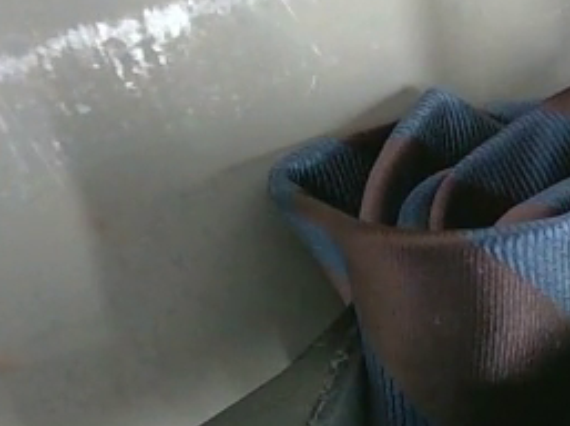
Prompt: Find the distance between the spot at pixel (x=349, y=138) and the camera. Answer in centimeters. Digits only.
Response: 14.3

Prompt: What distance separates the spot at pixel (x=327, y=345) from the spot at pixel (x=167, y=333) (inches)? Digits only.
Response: 1.0

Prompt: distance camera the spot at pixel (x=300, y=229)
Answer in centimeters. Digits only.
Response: 12.7

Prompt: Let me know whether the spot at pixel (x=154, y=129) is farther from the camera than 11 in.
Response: No

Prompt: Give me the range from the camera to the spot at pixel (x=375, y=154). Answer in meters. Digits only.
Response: 0.145

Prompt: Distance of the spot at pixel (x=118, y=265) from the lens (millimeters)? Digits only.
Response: 129

